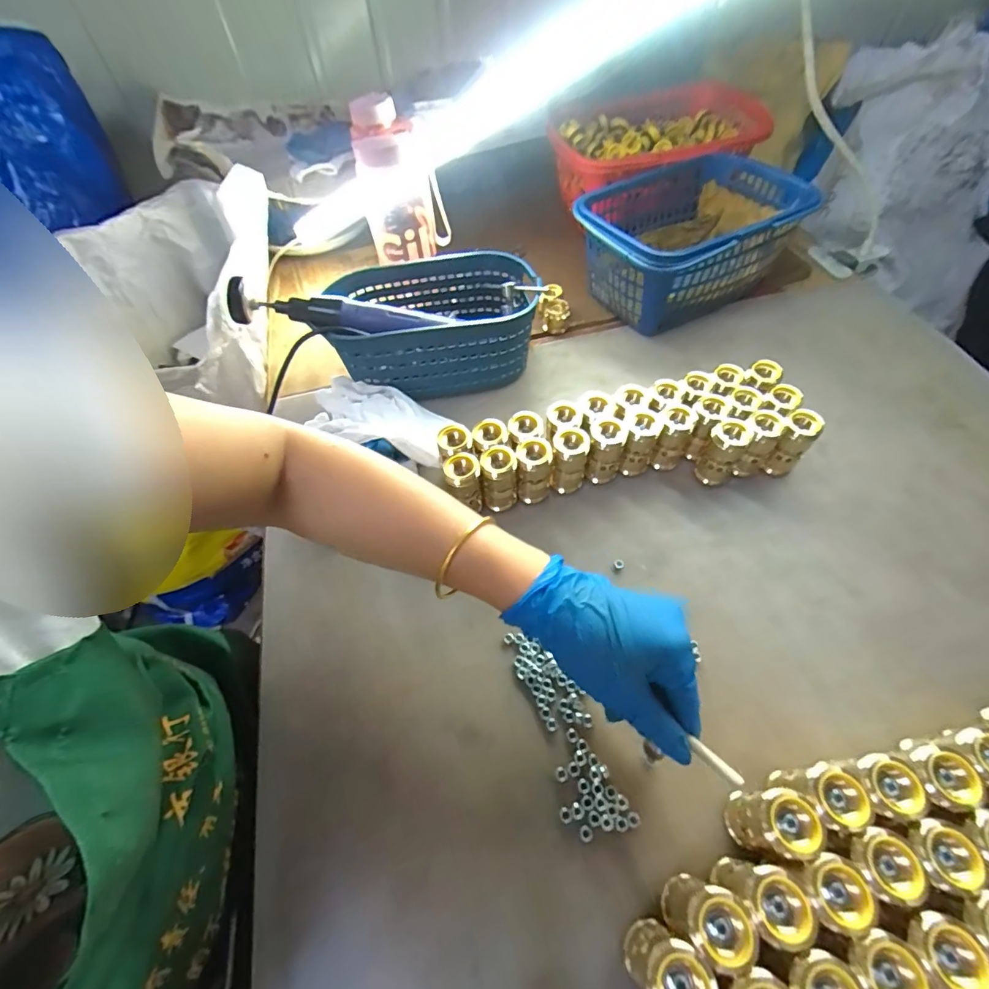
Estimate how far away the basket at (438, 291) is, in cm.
53.4
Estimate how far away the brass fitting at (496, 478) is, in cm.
42.7
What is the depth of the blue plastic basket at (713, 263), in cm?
57.6
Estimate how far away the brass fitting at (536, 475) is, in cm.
42.6
